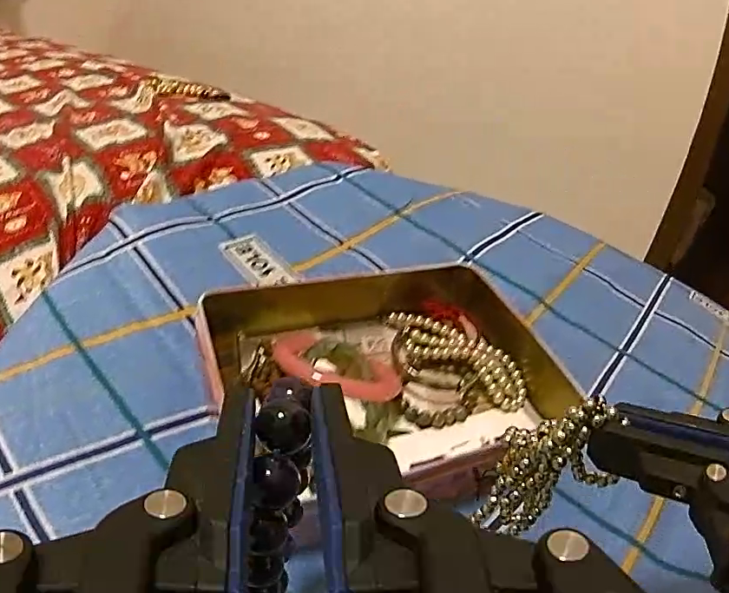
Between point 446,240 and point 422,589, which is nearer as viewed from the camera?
point 422,589

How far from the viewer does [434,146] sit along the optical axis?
4.920 feet

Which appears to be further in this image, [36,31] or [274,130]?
[36,31]

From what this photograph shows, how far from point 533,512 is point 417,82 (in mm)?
1431

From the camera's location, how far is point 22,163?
465 mm

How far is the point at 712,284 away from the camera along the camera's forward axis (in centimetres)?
176.7

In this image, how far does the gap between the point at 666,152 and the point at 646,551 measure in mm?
1191

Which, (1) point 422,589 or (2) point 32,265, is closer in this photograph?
(1) point 422,589

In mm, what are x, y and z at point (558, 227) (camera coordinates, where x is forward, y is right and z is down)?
(532, 205, -68)

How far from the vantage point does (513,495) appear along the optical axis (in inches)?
6.82

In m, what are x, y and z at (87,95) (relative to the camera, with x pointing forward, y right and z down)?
(0.695, -0.417, -0.307)

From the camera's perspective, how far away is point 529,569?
0.073 metres

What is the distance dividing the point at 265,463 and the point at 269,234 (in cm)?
33.4

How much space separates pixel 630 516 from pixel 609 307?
8.14 inches

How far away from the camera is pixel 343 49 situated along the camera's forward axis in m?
1.498

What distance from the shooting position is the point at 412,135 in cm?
152.5

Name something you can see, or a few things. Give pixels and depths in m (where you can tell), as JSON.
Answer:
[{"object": "pink bangle", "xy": [343, 372]}, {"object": "blue checked cloth", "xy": [117, 385], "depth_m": 0.284}, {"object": "open metal tin", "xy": [525, 342], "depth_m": 0.338}, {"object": "gold bead strand", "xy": [456, 359]}, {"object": "small metallic bead chain", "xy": [538, 464]}, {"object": "dark purple bead bracelet", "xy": [278, 481]}]

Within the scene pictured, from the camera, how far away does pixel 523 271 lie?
0.457 m
